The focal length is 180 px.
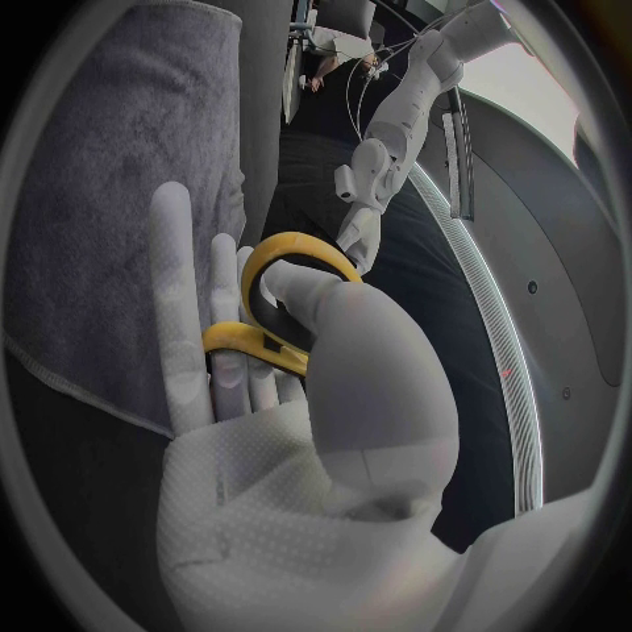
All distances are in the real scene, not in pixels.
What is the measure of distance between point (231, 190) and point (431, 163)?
218.8 centimetres

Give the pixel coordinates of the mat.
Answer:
[119, 198]

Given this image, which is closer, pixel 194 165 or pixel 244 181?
pixel 194 165

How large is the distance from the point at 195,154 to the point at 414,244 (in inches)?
58.65

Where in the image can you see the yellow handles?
[254,273]

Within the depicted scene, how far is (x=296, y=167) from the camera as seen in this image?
1.435 meters

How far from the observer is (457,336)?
954 mm

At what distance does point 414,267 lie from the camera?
3.723ft

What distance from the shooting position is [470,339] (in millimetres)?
951

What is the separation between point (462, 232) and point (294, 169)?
62.69 inches

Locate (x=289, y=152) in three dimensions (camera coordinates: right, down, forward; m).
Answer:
(-0.235, -1.367, 1.560)

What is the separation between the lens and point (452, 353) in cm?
90.5

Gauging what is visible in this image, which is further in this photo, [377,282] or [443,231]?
[443,231]

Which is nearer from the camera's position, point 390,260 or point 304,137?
point 390,260

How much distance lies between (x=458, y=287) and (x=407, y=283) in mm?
549

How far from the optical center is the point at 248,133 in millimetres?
246

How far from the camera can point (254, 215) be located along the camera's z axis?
1.312 ft

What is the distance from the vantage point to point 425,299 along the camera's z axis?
3.416ft

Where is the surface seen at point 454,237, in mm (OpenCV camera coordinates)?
(1311, -562, 1250)
